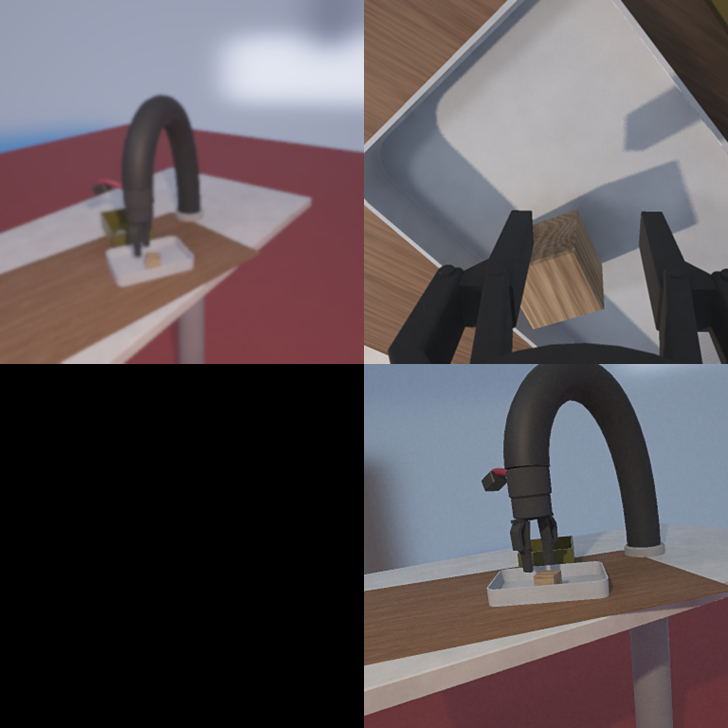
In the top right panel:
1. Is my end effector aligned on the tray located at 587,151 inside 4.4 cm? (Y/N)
Y
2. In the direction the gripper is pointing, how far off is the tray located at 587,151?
0.035 m
